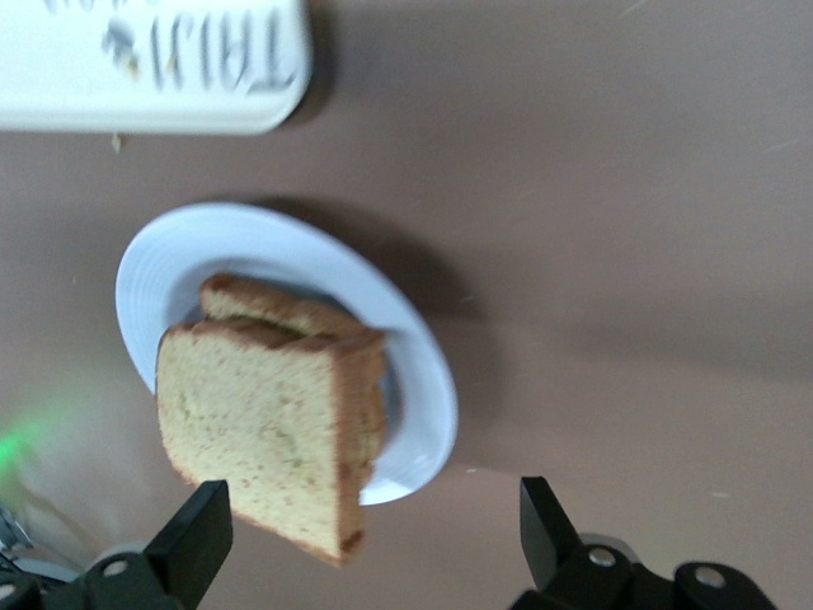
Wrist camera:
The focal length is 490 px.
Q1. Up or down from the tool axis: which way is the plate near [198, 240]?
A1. up

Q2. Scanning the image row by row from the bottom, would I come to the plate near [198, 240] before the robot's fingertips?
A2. no

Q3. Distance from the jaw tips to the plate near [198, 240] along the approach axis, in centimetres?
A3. ~10.6 cm

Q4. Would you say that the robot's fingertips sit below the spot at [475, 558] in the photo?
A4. no

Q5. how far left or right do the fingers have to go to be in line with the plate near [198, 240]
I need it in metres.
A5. left 0.099 m

